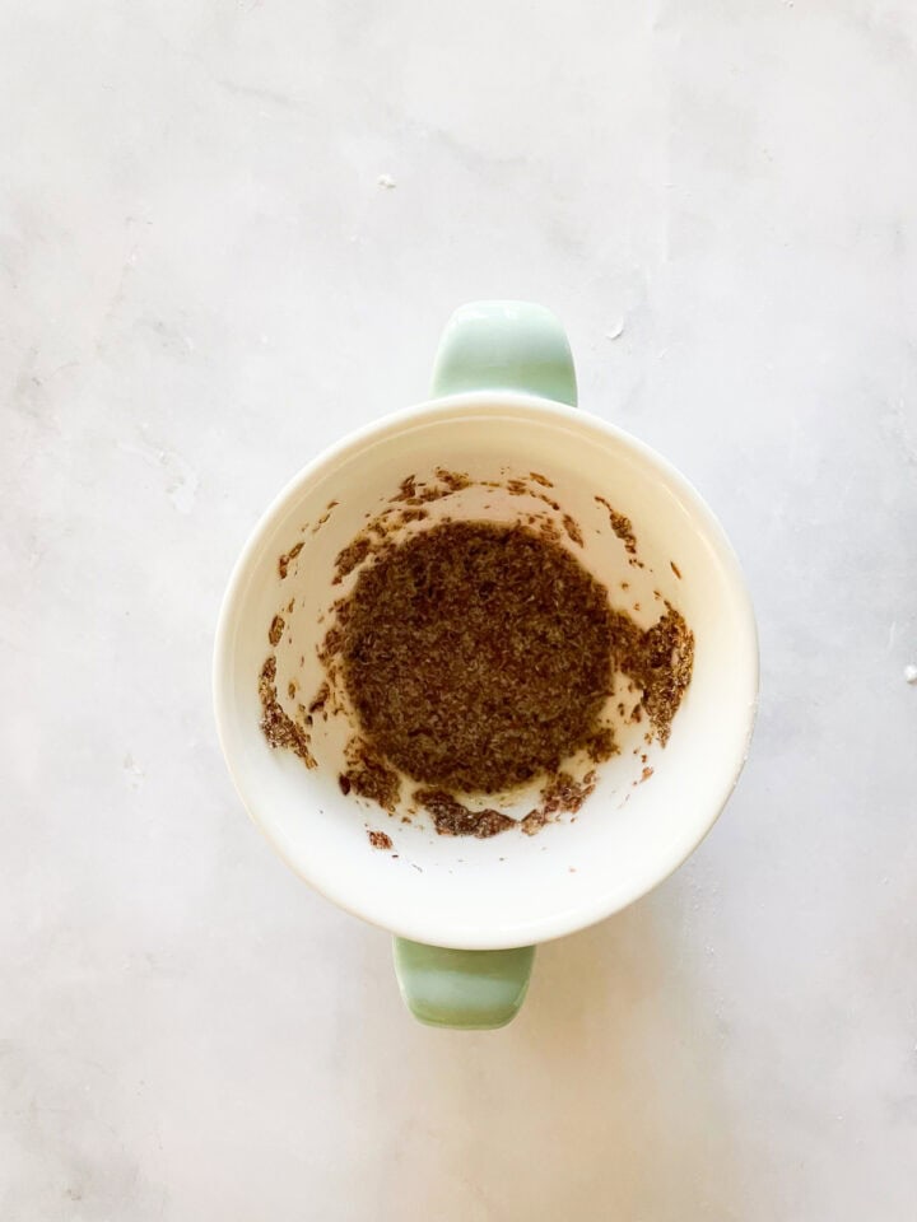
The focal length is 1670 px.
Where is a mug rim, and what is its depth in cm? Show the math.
Pixel: (438, 413)
Edge pixels: (381, 416), (610, 913)
Apparent span = √((610 − 381)² + (913 − 416)²) = 547 px
True span ≈ 11.8 cm
Depth = focal length × true span / apparent span = 1670 × 11.8 / 547 = 36.0 cm
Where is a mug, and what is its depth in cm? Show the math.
Pixel: (632, 796)
Edge pixels: (469, 1025), (520, 302)
Apparent span = √((520 − 469)² + (1025 − 302)²) = 725 px
True span ≈ 16.2 cm
Depth = focal length × true span / apparent span = 1670 × 16.2 / 725 = 37.3 cm
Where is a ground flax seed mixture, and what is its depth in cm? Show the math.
Pixel: (478, 662)
Edge pixels: (264, 666), (692, 662)
Apparent span = √((692 − 264)² + (666 − 662)²) = 428 px
True span ≈ 11.0 cm
Depth = focal length × true span / apparent span = 1670 × 11.0 / 428 = 42.9 cm
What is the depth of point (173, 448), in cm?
43.8
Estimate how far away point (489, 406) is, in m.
0.356
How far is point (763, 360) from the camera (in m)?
0.435
